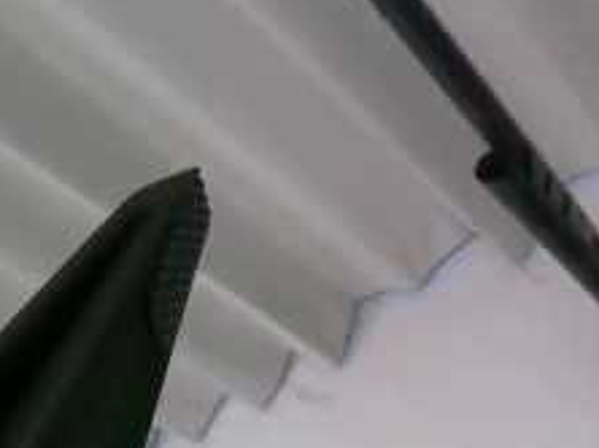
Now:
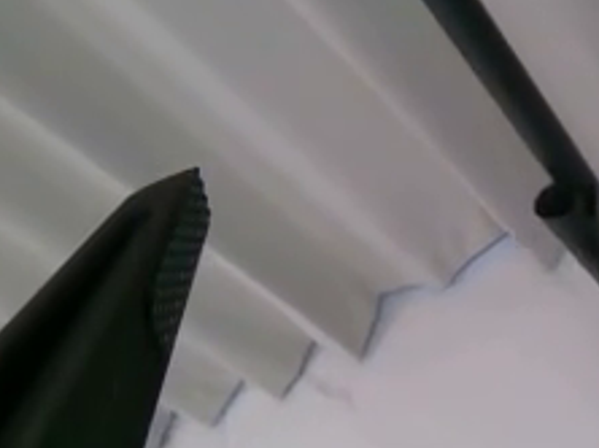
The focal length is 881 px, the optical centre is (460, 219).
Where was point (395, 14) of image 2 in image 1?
[351, 22]
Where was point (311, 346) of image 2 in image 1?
[291, 356]
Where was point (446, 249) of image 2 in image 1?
[417, 252]
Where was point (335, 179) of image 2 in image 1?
[304, 187]
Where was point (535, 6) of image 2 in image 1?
[486, 7]
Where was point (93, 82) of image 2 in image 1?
[61, 104]
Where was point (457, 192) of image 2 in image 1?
[424, 194]
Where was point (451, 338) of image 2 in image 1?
[428, 337]
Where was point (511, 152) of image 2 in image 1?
[473, 151]
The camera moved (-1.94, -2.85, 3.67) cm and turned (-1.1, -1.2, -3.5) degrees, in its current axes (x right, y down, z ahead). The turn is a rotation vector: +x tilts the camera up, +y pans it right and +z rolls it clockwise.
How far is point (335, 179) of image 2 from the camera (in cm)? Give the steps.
Match in image 1: (304, 187)
Lens distortion: small
Corrected for the turn = (304, 187) rotated by (1.1, 1.2, 3.5) degrees = (326, 161)
Shift in y = 161 − 179 = -18 px
Pixels from centre = 161 − 219 = -58 px
Depth = (focal length × move down − pixels from centre × move ahead) / shift = (881 × (-2.85) − (-58) × 3.67) / (-18) = (-2510.85 − (-212.86)) / (-18) = -2297.99 / (-18) = 127.7 cm
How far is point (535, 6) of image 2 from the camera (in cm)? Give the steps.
Match in image 1: (486, 7)
Lens distortion: small
Corrected for the turn = (486, 7) rotated by (1.1, 1.2, 3.5) degrees = (518, -9)
Shift in x = 518 − 535 = -17 px
Pixels from centre = 518 − 460 = 58 px
Depth = (focal length × move right − pixels from centre × move ahead) / shift = (881 × (-1.94) − 58 × 3.67) / (-17) = (-1709.14 − 212.86) / (-17) = -1922 / (-17) = 113.1 cm
